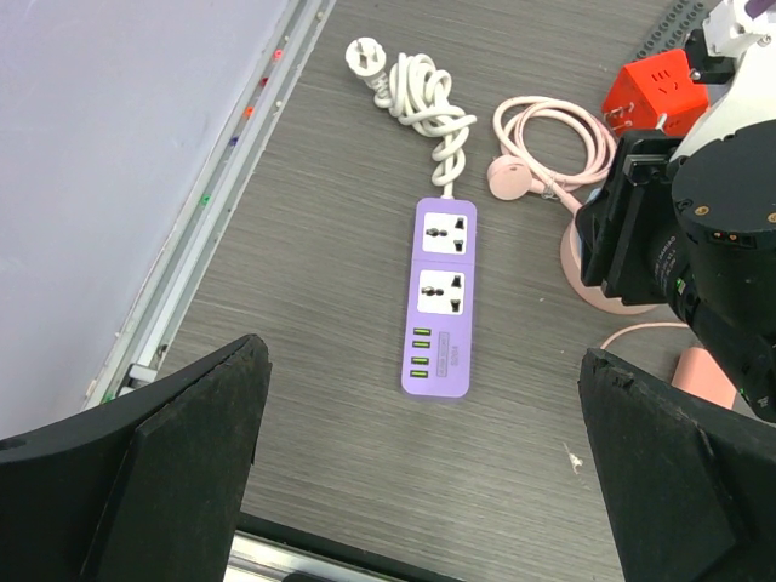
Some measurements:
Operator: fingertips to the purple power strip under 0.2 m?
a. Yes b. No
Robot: b
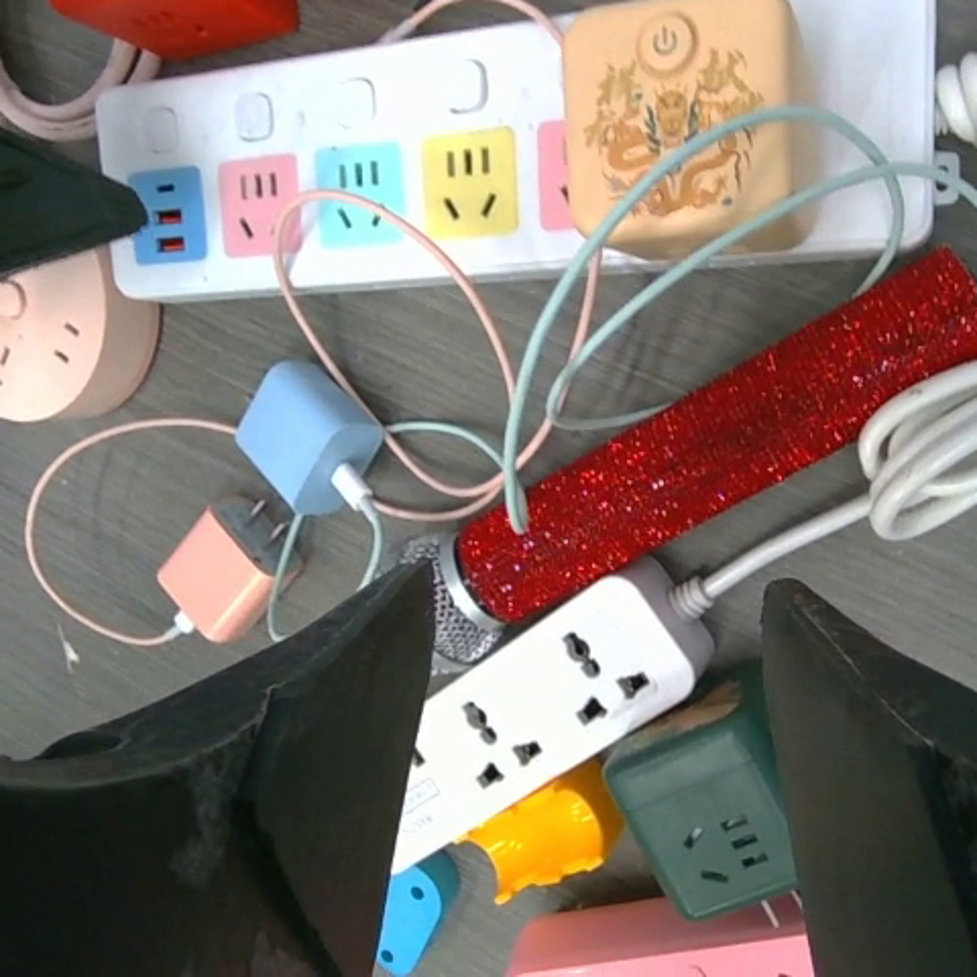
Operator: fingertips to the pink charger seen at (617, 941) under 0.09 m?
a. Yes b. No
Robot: b
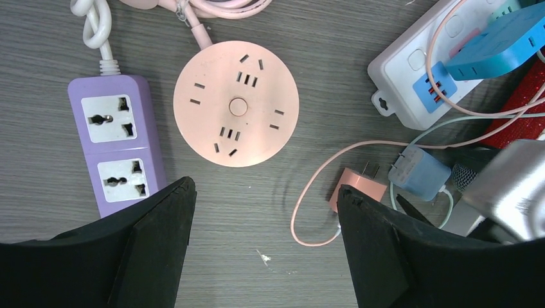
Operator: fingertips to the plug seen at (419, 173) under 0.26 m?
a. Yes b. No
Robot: a
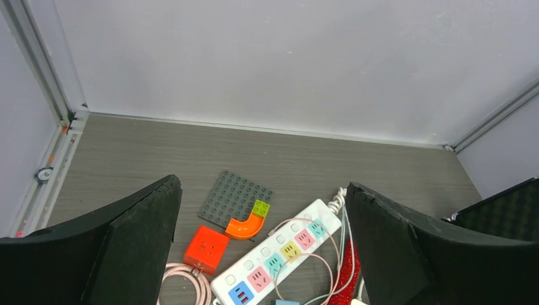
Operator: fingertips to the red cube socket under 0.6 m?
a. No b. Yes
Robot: b
